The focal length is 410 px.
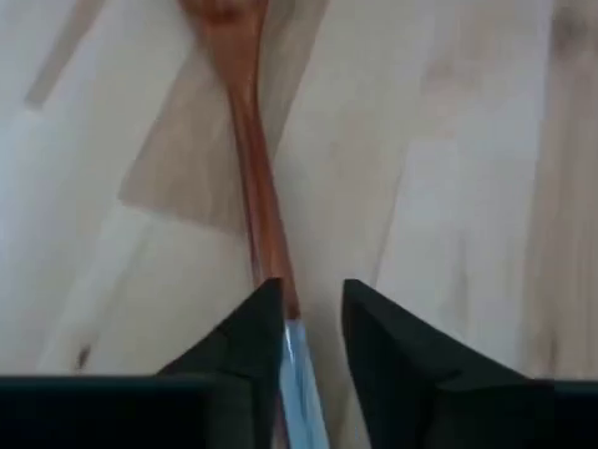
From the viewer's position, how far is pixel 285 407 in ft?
0.356

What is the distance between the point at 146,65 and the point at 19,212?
0.070 meters

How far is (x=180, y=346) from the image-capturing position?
116 mm

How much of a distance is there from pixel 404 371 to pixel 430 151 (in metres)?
0.094

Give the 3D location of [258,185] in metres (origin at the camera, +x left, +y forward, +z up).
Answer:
(0.013, 0.131, 0.013)

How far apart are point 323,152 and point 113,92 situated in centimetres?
8.1

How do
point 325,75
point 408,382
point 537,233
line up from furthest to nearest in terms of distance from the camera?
point 325,75
point 537,233
point 408,382

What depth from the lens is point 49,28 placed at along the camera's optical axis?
158 millimetres

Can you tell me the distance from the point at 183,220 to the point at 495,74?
12.4cm

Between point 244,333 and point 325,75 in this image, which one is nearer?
point 244,333

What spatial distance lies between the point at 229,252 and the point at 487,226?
82 mm

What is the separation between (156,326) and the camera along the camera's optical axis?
0.118 meters

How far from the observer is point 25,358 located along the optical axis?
11.3 cm

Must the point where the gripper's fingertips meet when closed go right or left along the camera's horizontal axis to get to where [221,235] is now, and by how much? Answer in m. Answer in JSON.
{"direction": "left", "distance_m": 0.029}

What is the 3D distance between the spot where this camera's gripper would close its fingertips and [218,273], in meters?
0.033

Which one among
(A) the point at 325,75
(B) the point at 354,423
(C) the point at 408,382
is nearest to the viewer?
(C) the point at 408,382

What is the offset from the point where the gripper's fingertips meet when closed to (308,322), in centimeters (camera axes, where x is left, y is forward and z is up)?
(0.1, 0.8, -0.9)

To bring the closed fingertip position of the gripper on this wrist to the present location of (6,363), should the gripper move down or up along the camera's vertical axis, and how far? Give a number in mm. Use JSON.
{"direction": "down", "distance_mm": 21}

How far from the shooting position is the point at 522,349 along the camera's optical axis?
0.118 m

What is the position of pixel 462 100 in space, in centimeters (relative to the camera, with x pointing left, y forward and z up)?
(-5.8, 14.9, 4.4)

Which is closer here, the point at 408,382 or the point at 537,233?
the point at 408,382

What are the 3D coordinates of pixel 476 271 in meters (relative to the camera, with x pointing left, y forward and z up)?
(-0.054, 0.126, -0.014)

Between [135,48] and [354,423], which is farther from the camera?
[135,48]

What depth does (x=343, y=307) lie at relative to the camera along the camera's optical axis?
3.84 inches

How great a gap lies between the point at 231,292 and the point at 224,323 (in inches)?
1.84

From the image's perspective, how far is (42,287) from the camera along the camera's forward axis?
0.121 meters

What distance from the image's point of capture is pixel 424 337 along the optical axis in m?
0.071
